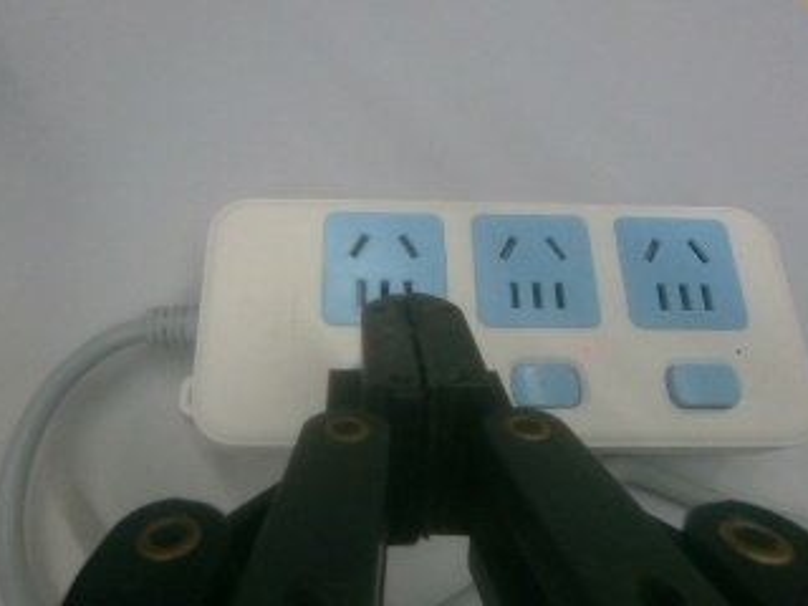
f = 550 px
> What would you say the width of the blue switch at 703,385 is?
1.1 cm
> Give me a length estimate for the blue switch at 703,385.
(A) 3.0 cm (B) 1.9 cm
B
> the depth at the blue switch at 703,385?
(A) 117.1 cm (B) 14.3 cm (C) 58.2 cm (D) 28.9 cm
B
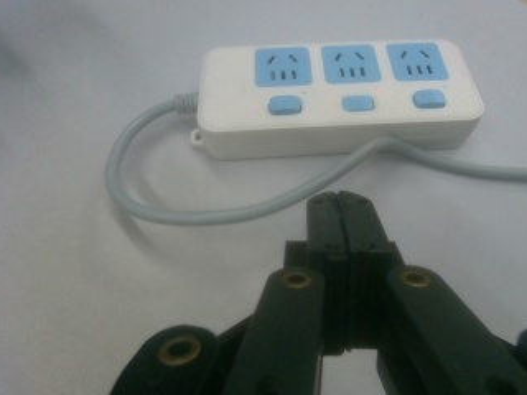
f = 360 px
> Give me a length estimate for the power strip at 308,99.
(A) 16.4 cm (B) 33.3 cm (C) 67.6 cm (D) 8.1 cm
A
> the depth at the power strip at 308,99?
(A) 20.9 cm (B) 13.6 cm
A
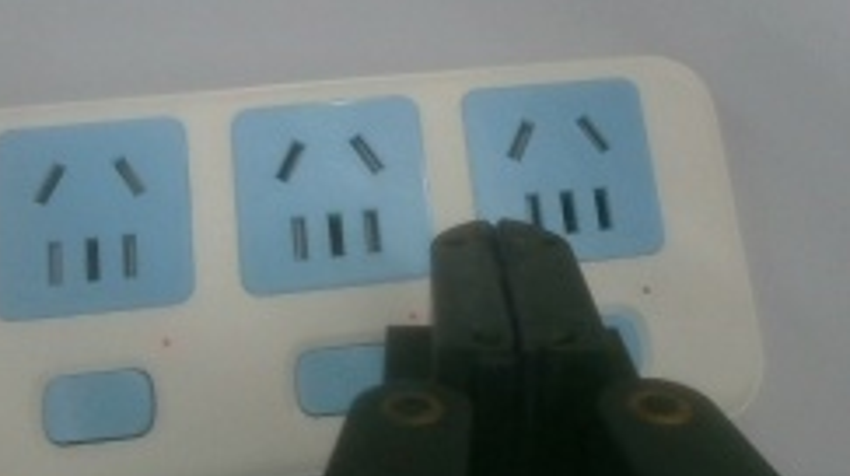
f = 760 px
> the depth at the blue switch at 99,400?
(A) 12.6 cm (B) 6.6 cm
A
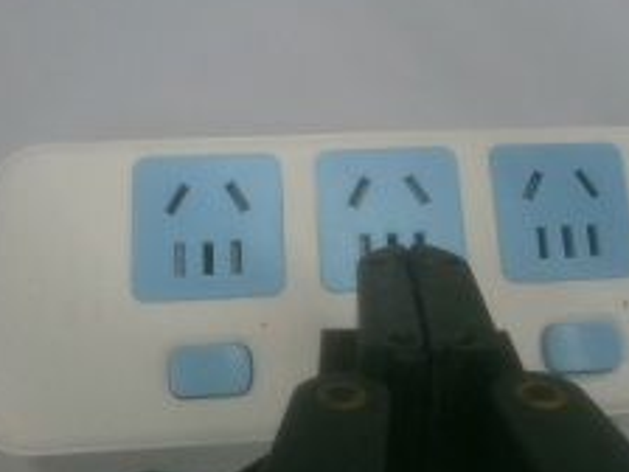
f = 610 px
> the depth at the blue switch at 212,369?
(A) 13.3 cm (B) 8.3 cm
A
